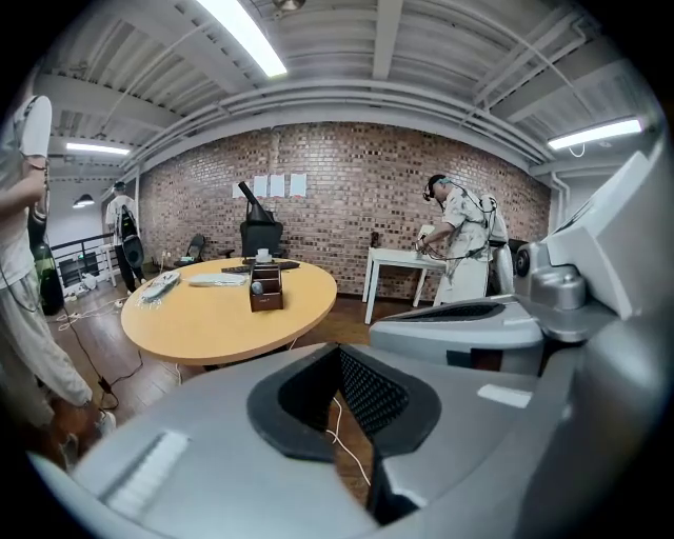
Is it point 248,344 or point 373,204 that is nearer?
point 248,344

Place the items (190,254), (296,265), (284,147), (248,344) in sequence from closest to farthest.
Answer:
(248,344)
(296,265)
(284,147)
(190,254)

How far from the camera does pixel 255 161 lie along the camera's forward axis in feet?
6.138

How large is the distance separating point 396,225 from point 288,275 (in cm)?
162.4

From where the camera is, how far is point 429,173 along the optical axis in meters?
1.721

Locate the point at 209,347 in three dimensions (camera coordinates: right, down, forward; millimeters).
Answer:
(-301, 191, 292)

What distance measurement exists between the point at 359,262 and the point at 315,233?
2.334 ft

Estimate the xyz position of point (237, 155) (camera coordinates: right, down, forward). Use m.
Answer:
(-1.478, -1.681, 1.852)

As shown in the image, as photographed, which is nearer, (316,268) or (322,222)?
(316,268)

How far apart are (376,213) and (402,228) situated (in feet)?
1.319

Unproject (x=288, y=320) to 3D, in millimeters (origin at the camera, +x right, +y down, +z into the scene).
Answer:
(-143, 157, 444)

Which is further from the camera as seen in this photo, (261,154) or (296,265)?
(261,154)

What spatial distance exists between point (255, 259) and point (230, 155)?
2134 mm

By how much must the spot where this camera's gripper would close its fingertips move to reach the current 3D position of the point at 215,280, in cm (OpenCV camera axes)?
(-56.0, 0.7, 51.1)

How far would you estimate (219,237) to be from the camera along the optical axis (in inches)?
87.36

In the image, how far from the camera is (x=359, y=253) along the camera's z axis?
2084mm

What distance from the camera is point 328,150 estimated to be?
1771 mm

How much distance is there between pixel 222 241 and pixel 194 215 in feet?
2.688

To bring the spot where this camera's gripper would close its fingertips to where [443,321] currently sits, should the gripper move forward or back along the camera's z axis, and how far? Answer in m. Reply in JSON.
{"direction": "back", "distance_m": 0.032}

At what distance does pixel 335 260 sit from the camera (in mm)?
2142

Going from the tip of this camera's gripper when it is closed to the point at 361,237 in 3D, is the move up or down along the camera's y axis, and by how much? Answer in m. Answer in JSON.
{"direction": "up", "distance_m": 0.445}

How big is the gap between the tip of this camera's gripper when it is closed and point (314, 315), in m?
0.395

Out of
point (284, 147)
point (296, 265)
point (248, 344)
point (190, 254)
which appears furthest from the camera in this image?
point (190, 254)

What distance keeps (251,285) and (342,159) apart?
1.985m

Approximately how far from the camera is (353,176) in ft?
6.022

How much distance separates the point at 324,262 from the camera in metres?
2.164

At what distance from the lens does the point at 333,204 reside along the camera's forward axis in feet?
6.411
